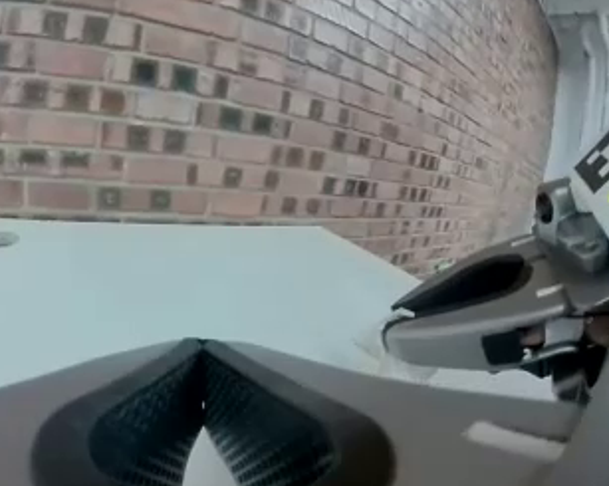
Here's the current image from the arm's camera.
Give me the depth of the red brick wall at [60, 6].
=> 27.2 cm
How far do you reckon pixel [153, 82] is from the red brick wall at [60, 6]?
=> 21.1 cm
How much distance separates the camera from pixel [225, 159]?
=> 58.0 cm
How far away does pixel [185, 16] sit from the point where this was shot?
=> 41.4 cm
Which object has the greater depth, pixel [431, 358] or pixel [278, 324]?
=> pixel [278, 324]
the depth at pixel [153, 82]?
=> 42.7 cm
